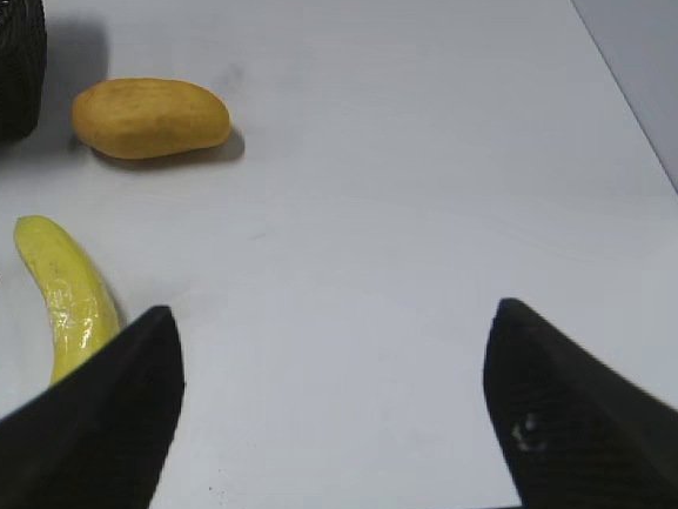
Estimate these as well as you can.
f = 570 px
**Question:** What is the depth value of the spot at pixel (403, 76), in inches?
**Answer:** It's roughly 19.1 in from the lens.

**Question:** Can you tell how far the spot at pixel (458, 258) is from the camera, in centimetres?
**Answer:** Looks like 38.5 cm.

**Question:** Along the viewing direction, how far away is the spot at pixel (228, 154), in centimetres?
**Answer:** Around 44.7 cm.

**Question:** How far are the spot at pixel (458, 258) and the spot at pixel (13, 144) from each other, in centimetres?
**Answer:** Somewhere around 35.2 cm.

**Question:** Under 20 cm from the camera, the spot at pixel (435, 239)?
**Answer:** no

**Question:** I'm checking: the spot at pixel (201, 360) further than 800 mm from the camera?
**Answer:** no

